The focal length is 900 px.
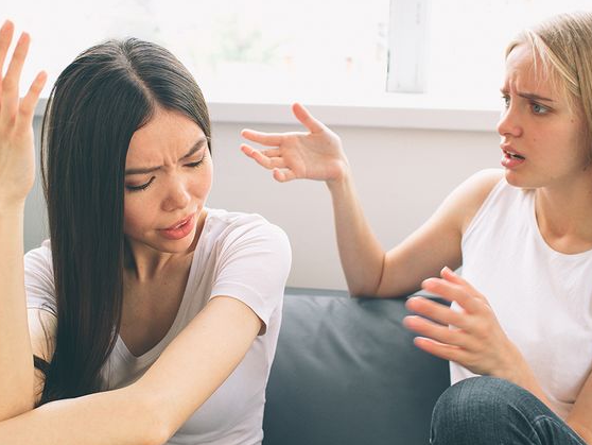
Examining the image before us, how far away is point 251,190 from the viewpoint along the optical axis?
203cm

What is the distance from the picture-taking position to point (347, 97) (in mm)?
2036

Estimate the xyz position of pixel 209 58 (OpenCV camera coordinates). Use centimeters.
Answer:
(-21, -40, 222)

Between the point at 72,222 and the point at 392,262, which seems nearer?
the point at 72,222

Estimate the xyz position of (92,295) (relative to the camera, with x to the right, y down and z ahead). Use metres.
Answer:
(-0.31, 0.11, 1.36)

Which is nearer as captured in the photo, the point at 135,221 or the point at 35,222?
the point at 135,221

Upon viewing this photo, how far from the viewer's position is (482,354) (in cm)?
125

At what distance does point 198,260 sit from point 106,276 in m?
0.15

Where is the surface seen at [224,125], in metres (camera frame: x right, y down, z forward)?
(-0.16, -0.22, 2.02)

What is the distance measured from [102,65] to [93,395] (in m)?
0.46

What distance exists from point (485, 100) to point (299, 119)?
67cm

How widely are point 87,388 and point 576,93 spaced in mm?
848

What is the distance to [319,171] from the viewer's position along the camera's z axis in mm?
1531

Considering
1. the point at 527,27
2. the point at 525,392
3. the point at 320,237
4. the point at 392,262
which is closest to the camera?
the point at 525,392

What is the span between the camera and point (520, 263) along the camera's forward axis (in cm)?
145

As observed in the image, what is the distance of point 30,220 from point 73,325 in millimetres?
877

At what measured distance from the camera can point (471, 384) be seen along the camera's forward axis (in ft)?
3.91

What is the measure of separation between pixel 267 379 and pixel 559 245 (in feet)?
1.74

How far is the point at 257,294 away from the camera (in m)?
1.28

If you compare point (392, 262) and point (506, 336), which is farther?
point (392, 262)

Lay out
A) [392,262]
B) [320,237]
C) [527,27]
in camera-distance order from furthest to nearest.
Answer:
[320,237] > [392,262] > [527,27]

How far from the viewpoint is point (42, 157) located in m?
1.36

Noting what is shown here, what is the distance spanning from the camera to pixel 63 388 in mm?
1352
